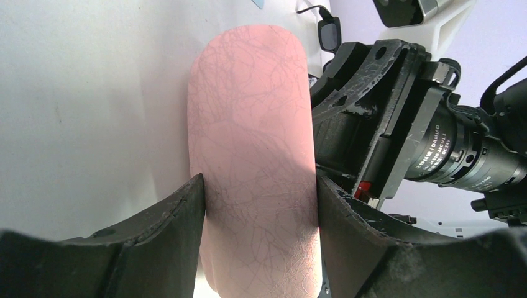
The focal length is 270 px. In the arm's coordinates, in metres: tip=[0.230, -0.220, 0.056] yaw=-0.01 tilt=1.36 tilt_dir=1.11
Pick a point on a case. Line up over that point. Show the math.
Case: pixel (255, 155)
Where the gripper would land: (261, 182)
Offset right in the picture ≈ -0.020 m
Offset up in the picture ≈ 0.011 m
Picture right, in the arm's axes = (cos(yaw), sin(yaw)) = (cos(-0.01), sin(-0.01)) = (1.000, -0.010)
Picture up, in the arm's axes = (-sin(yaw), cos(yaw)) = (0.010, 1.000)
Move = offset right × picture right + offset up × picture up = -0.020 × (1.000, -0.010) + 0.011 × (0.010, 1.000) = (-0.020, 0.011) m
New position = tip + move = (0.230, -0.220) + (-0.020, 0.011) = (0.210, -0.209) m
Distance to move = √((-0.020)² + 0.011²) = 0.023 m
Lined up to begin with (within 0.02 m)? 0.023 ≥ 0.02, so no
